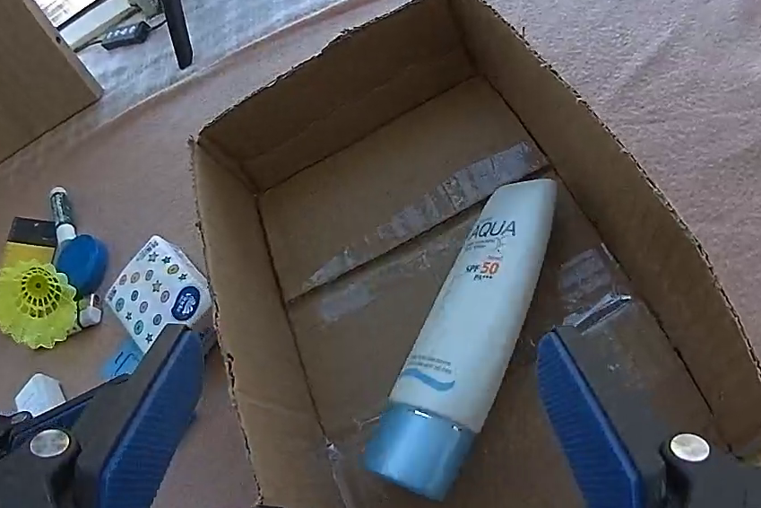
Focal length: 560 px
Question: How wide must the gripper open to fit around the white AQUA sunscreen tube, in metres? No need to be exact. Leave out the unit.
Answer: 0.04

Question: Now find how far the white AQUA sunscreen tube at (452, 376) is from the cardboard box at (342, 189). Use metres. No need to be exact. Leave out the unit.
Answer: 0.14

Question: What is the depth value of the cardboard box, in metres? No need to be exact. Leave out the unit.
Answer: 0.31

